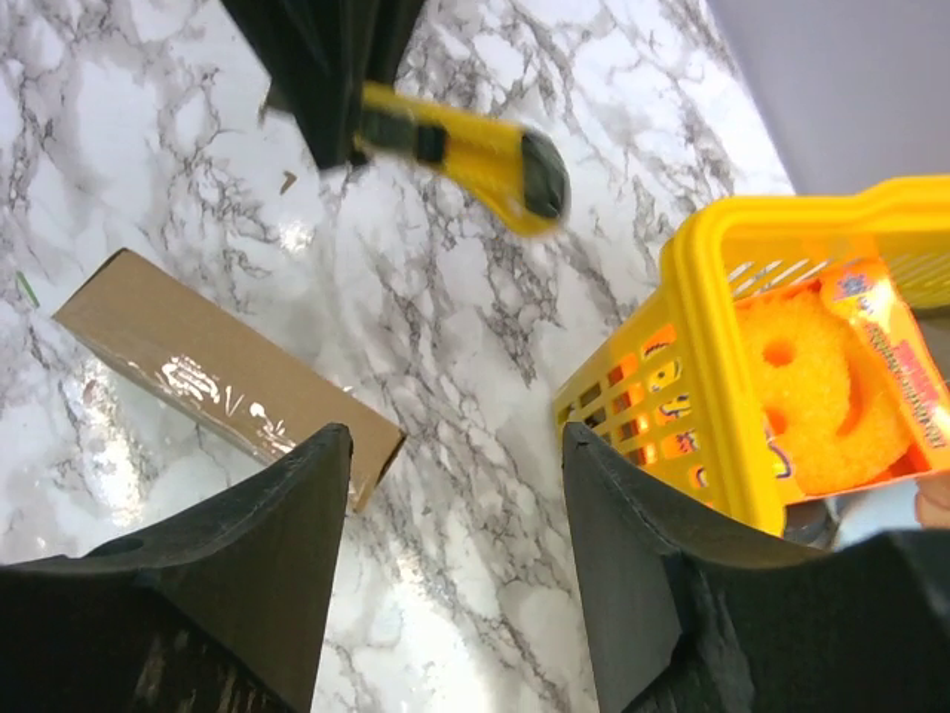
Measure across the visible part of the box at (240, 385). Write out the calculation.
True size: about 17.9 cm
Edge pixels: (85, 285), (380, 477)
Apparent size = sqrt((380 - 85)^2 + (477 - 285)^2) = 352 px
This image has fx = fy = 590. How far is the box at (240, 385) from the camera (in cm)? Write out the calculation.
Distance = focal length * true size / apparent size = 590 * 17.9 / 352 = 30.0 cm
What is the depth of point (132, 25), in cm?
43.5
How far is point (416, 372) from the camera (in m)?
0.423
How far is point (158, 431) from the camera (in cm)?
37.3
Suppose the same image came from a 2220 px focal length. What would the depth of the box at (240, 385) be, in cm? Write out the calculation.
Distance = focal length * true size / apparent size = 2220 * 17.9 / 352 = 112.9 cm
